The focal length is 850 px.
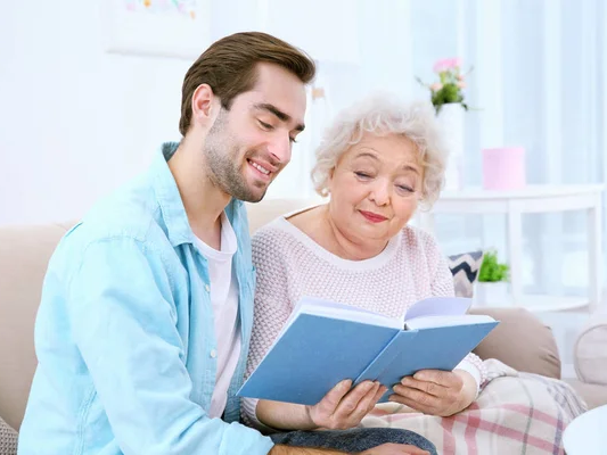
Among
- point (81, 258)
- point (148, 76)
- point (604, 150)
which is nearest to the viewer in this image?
point (81, 258)

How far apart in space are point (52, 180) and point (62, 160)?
0.07 meters

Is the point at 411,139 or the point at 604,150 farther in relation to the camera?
the point at 604,150

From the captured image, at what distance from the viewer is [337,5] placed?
291 centimetres

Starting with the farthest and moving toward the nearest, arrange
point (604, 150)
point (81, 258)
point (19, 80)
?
point (604, 150)
point (19, 80)
point (81, 258)

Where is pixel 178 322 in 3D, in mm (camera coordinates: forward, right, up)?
(1334, -198, -150)

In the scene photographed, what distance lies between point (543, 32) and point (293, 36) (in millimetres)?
1424

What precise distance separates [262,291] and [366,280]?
25 cm

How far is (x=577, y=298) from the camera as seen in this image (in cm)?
350

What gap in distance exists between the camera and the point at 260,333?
1650 mm

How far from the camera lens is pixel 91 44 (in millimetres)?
2839

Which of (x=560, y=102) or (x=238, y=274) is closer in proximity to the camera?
(x=238, y=274)

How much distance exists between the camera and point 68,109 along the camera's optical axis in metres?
2.76

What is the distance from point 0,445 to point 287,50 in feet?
2.77

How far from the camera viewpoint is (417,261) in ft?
6.24

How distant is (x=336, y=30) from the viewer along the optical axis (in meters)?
3.14

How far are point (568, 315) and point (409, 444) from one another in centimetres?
275

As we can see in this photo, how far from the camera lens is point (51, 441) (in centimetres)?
127

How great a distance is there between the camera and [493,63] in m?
3.94

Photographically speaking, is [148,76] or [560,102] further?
[560,102]

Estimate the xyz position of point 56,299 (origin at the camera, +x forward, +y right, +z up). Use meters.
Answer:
(1.26, -0.37, -0.11)

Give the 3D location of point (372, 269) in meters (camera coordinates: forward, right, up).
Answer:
(1.84, 0.15, -0.09)

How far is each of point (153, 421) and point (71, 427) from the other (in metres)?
0.16
